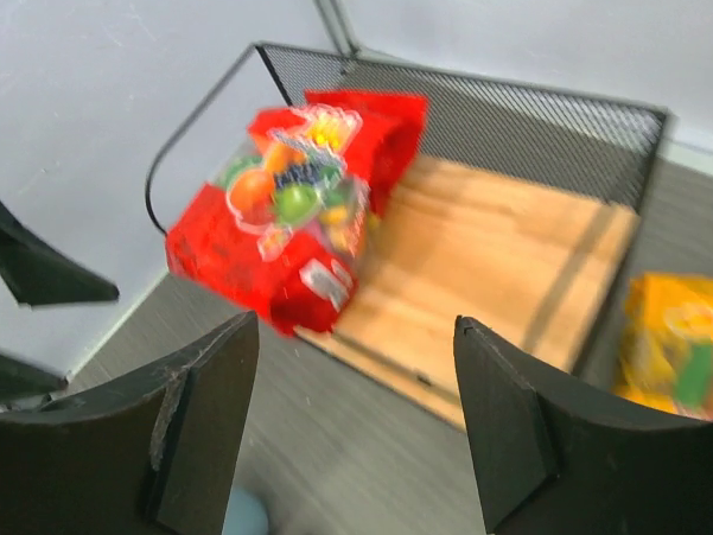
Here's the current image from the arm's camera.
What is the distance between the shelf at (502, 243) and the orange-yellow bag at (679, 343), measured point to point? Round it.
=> 6 inches
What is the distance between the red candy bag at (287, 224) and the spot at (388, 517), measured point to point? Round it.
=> 11 inches
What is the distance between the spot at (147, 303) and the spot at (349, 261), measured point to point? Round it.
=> 17 inches
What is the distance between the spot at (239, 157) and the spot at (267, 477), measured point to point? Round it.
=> 12 inches
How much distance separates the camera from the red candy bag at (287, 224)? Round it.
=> 12 inches
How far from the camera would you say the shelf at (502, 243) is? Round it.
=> 12 inches
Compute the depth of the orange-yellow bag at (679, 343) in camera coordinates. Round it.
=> 13 inches
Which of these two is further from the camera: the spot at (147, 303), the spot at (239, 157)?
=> the spot at (147, 303)
